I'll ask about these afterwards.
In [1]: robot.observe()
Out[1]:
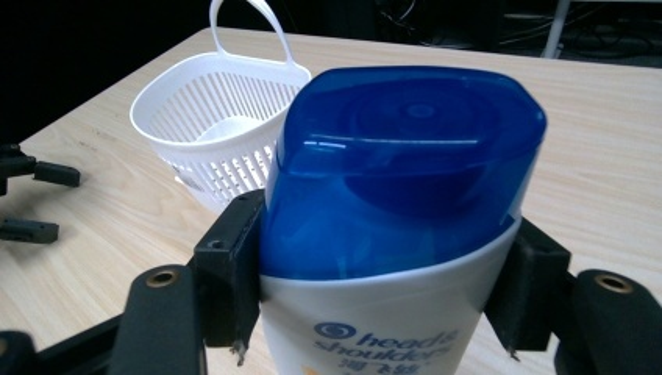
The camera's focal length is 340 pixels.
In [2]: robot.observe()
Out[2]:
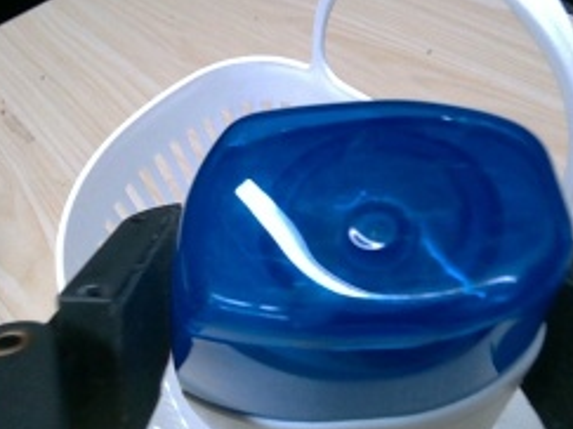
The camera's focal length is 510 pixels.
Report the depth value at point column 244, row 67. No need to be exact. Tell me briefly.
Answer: Looks like 182 mm.
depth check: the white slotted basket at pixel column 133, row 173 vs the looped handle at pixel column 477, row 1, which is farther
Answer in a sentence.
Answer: The looped handle is further away.
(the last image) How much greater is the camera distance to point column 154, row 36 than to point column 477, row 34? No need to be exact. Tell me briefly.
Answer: About 53 mm further away.
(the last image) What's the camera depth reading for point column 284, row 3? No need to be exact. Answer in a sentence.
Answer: It's 389 mm away.
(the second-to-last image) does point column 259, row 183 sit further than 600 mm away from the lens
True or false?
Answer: false
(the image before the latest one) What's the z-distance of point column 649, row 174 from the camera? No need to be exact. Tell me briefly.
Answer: About 253 mm from the camera.
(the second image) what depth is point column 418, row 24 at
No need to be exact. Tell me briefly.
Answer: Somewhere near 349 mm.
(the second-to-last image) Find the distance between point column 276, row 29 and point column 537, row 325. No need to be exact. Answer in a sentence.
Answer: That's roughly 246 mm.
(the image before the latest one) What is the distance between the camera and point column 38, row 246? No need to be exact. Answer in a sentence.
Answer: The camera is 345 mm from point column 38, row 246.
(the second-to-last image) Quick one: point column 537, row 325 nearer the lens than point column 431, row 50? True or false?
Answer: true
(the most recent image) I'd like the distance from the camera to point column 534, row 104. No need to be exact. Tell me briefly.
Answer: Close to 289 mm.
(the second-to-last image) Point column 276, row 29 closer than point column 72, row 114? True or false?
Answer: true
